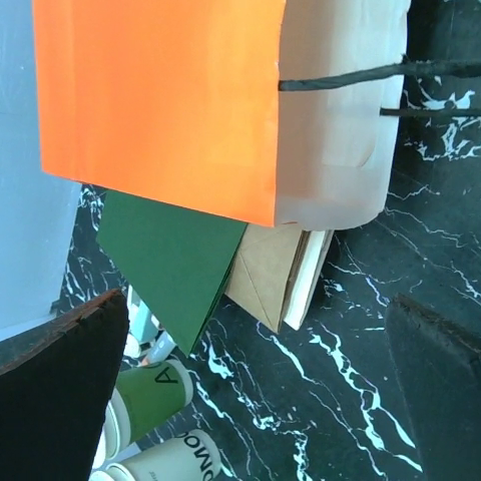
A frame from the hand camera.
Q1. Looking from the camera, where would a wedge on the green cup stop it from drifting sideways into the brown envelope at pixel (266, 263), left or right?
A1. Right

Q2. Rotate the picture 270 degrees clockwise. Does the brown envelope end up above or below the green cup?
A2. Above

